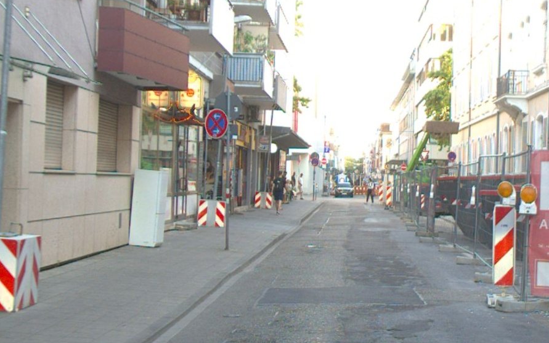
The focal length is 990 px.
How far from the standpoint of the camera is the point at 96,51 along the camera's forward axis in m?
17.3

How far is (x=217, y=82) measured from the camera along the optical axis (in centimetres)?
3246

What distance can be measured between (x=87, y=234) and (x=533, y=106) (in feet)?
81.9

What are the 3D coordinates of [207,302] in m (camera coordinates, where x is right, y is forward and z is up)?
(-0.88, 13.48, -1.68)

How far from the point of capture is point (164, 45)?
19119mm

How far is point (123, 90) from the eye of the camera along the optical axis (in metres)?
19.6

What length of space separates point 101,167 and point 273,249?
597cm

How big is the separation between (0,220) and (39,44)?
12.1ft

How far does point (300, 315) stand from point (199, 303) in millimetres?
1656

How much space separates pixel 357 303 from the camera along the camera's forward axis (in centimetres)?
1319

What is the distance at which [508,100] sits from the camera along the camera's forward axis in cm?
3907

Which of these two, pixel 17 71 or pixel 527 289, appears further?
pixel 17 71

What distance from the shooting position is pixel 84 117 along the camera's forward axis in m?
16.8

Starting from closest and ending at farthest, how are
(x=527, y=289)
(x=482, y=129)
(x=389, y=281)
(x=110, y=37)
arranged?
(x=527, y=289)
(x=389, y=281)
(x=110, y=37)
(x=482, y=129)

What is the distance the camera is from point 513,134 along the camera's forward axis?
42415mm

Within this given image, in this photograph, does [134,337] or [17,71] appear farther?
[17,71]

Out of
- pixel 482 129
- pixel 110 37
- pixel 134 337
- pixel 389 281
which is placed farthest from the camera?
pixel 482 129

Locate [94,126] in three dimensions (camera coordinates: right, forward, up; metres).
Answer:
(-3.06, 17.46, 0.73)

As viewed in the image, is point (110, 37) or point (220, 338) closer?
point (220, 338)

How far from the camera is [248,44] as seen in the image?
1401 inches

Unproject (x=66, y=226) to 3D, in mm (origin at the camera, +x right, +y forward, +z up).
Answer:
(-3238, 15991, -827)

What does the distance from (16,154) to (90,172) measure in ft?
11.4

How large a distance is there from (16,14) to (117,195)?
739cm
